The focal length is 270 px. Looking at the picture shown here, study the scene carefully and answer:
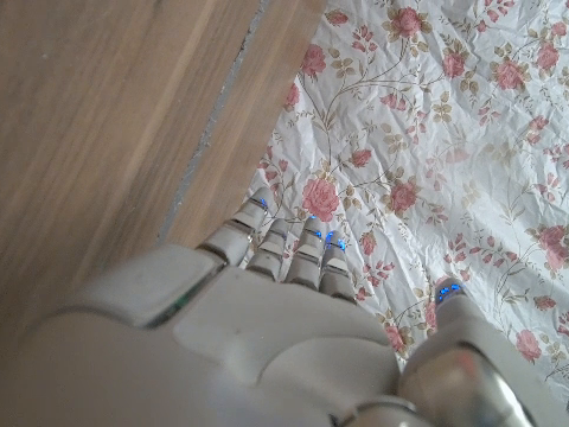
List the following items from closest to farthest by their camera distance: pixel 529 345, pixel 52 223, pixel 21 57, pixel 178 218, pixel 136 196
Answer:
pixel 21 57 → pixel 52 223 → pixel 136 196 → pixel 178 218 → pixel 529 345

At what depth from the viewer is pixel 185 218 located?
0.316 m

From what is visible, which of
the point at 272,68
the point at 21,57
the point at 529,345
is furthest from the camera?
the point at 529,345

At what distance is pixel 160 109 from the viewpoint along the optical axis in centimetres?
20.5

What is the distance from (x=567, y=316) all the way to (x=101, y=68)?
2.768 feet

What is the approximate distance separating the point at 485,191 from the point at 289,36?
0.483 m

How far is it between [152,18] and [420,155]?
50.4 centimetres

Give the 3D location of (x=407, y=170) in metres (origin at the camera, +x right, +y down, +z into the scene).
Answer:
(0.259, -0.084, 0.525)

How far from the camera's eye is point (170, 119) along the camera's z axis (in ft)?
0.723

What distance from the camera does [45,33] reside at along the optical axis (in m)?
0.124

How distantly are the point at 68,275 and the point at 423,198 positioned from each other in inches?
21.52

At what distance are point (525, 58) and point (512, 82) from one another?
0.057m

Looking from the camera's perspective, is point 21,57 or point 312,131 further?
point 312,131

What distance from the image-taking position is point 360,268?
20.64 inches

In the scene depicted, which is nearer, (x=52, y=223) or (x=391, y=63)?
(x=52, y=223)

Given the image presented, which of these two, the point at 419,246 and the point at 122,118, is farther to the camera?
the point at 419,246

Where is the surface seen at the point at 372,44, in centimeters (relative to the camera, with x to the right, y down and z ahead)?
(18.6, -32.4, 53.9)

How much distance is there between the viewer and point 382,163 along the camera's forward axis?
1.754ft

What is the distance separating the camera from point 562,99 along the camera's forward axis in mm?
493

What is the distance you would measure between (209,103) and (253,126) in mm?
155

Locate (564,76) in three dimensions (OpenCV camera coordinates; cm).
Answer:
(60.6, -27.6, 49.5)

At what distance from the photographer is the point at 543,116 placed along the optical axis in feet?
1.607

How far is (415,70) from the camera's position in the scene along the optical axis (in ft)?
1.729
